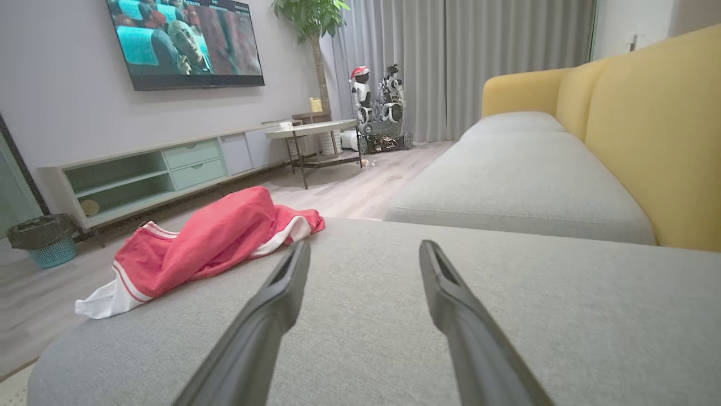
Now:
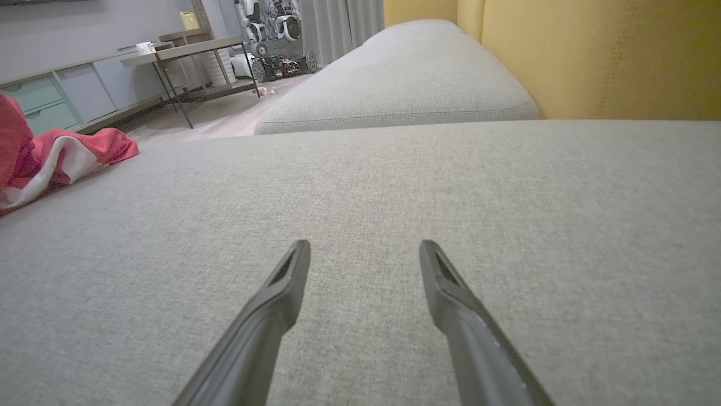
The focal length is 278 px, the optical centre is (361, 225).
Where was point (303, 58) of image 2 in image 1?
[401, 137]
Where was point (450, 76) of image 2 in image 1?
[564, 187]
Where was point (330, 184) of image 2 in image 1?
[497, 285]
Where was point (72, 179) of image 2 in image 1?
[293, 242]
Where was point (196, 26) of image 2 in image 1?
[320, 109]
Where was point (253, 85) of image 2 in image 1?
[358, 158]
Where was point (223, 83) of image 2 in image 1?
[331, 153]
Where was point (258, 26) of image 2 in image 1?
[367, 109]
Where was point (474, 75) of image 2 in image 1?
[586, 187]
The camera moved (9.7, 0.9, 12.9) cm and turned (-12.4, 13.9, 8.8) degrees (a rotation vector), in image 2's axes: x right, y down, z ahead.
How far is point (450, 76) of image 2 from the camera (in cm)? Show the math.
Same point in image 1: (564, 187)
Lens distortion: small
Corrected for the turn = (564, 187) rotated by (12.4, -13.9, -8.8) degrees = (472, 108)
Disparity in y = 108 − 76 = 32 px
Pixels from centre = 108 − 225 = -117 px
Depth = (focal length × move down − pixels from centre × move ahead) ÷ disparity = (278 × 0.9 − (-117) × 12.9) ÷ 32 = (250.2 − (-1509.3)) ÷ 32 = 1759.5 ÷ 32 = 55.0 cm
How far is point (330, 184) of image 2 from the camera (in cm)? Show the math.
Same point in image 1: (497, 285)
Lens distortion: small
Corrected for the turn = (497, 285) rotated by (12.4, -13.9, -8.8) degrees = (422, 207)
Disparity in x = 422 − 330 = 92 px
Pixels from centre = 422 − 361 = 61 px
Depth = (focal length × move right − pixels from centre × move ahead) ÷ disparity = (278 × 9.7 − 61 × 12.9) ÷ 92 = (2696.6 − 786.9) ÷ 92 = 1909.7 ÷ 92 = 20.8 cm
